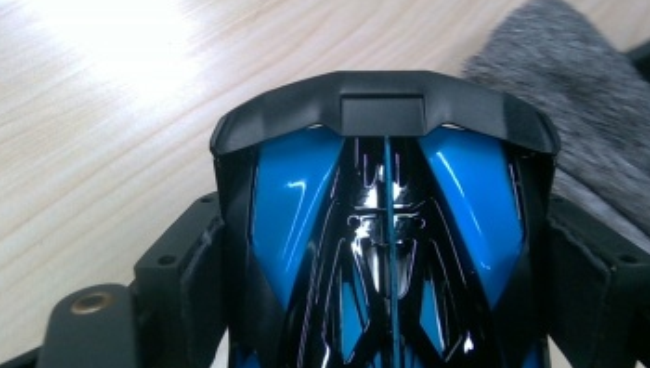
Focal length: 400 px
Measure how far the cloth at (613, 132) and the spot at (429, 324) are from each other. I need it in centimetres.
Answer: My estimate is 17.5 cm.
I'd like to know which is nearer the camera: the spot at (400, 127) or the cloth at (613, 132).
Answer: the spot at (400, 127)
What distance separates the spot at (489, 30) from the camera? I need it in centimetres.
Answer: Roughly 24.5 cm.
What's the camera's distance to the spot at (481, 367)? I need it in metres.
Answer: Around 0.072 m.
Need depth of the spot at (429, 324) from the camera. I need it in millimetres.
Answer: The spot at (429, 324) sits about 74 mm away.
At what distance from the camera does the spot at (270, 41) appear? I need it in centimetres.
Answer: Somewhere near 23.2 cm.
